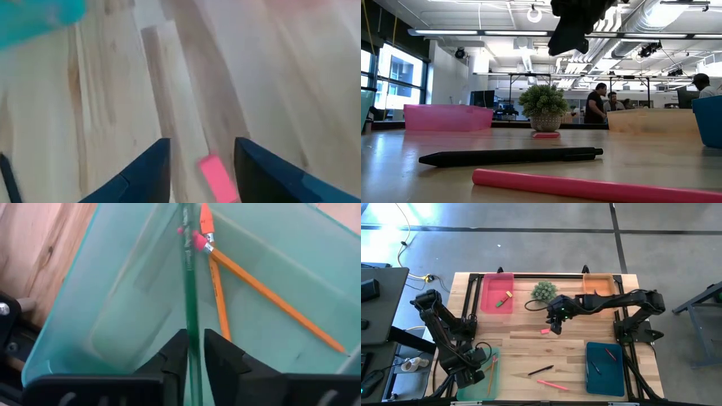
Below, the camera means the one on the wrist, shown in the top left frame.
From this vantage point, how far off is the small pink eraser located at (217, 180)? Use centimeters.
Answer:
26.9 cm
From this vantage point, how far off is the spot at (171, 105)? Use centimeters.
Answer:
31.1 cm
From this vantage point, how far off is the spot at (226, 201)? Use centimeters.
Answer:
26.1 cm
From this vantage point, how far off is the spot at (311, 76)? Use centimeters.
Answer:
29.2 cm
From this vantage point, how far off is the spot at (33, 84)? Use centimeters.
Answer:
35.9 cm
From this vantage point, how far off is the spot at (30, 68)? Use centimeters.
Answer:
36.9 cm
